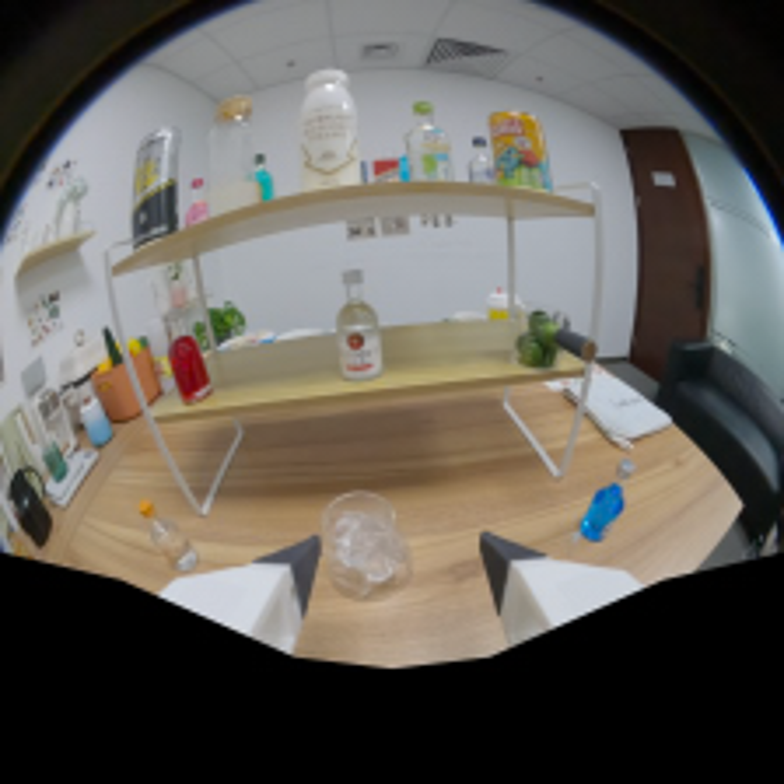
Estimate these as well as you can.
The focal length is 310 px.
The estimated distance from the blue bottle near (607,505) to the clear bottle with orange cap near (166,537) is 0.45 m.
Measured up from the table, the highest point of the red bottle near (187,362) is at 0.23 m.
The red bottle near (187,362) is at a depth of 0.25 m.
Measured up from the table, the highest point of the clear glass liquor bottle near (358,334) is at 0.25 m.
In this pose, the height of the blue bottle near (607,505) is 0.06 m.
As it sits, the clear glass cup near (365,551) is 0.07 m tall.
